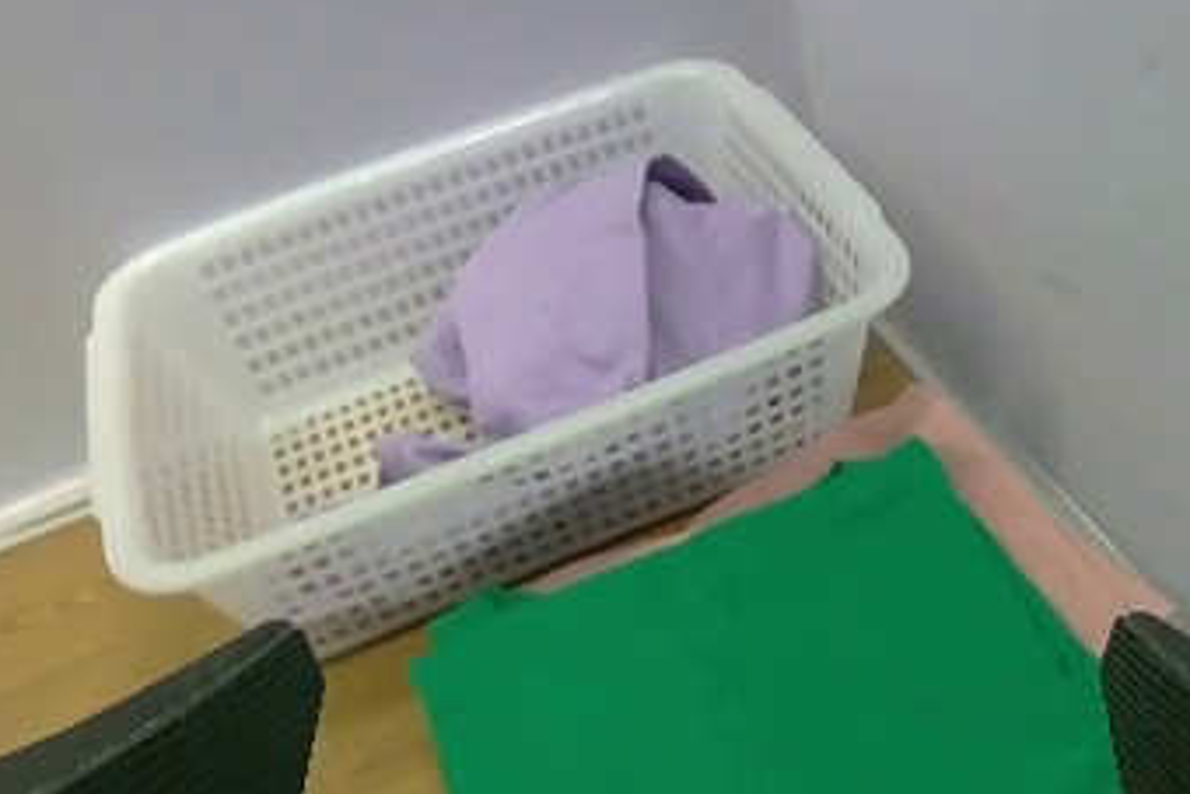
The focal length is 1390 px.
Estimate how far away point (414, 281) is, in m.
0.74
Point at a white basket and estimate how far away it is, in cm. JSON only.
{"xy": [152, 376], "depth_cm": 63.9}
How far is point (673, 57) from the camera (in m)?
0.75
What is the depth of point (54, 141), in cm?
64.0
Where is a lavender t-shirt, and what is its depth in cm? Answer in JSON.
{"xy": [589, 288], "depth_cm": 65.4}
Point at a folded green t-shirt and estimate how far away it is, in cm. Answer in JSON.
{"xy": [764, 778], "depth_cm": 48.6}
